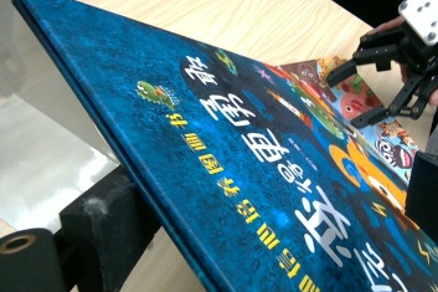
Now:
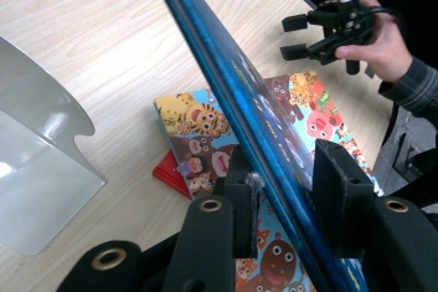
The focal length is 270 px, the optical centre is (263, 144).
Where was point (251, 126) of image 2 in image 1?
moved
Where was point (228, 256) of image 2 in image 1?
on the gripper
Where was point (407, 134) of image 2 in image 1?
out of view
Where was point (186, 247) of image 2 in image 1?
on the gripper
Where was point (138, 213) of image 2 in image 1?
hidden
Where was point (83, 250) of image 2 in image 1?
hidden
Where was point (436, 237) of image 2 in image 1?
on the gripper
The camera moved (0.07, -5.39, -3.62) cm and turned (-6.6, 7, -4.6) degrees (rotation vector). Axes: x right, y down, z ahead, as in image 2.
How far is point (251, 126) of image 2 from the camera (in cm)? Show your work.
In image 1: it moved, so can't triangulate
Depth by eye ≈ 8.8 cm
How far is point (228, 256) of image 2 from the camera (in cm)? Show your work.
In image 1: it moves with the camera, so can't triangulate
Depth by eye ≈ 5.4 cm
